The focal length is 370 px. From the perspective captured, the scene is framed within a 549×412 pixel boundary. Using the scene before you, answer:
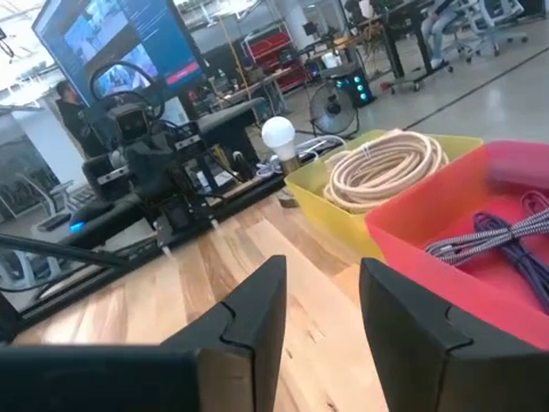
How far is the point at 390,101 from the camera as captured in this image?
180.36 inches

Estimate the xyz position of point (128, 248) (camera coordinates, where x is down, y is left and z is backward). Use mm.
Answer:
(95, 320, -837)

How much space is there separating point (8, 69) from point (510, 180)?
5092 mm

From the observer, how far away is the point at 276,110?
5084 millimetres

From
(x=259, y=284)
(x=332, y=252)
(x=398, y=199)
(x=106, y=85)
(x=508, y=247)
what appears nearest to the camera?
(x=259, y=284)

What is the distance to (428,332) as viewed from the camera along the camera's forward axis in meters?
0.064

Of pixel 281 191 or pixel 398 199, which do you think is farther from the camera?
pixel 281 191

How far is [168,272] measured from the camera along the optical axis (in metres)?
0.650

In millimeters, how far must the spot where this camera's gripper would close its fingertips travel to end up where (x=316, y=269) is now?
355

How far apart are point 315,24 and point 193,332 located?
537.7 centimetres

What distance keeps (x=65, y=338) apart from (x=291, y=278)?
0.388 meters

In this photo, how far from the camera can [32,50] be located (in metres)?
4.190

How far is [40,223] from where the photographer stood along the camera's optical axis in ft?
4.133

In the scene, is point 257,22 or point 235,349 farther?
point 257,22

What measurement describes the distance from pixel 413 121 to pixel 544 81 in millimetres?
1082

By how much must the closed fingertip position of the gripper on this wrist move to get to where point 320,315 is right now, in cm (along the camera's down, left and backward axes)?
(9.2, -3.2, -27.2)

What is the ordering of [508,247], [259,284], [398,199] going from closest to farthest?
[259,284] < [508,247] < [398,199]

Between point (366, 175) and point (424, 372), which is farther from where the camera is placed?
point (366, 175)

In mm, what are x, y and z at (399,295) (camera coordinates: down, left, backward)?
(19, -27, -79)

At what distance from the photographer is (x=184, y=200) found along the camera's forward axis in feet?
2.460

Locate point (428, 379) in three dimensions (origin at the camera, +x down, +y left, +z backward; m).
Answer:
(0.031, -0.027, -0.065)

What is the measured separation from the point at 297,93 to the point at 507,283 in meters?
5.012

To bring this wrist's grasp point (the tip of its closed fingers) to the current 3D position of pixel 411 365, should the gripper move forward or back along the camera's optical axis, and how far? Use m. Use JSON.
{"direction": "back", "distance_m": 0.037}

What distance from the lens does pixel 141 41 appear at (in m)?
1.022

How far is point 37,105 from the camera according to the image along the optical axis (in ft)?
14.120

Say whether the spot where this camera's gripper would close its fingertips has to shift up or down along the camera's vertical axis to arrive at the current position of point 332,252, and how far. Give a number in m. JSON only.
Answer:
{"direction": "down", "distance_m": 0.040}

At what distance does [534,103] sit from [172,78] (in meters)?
2.837
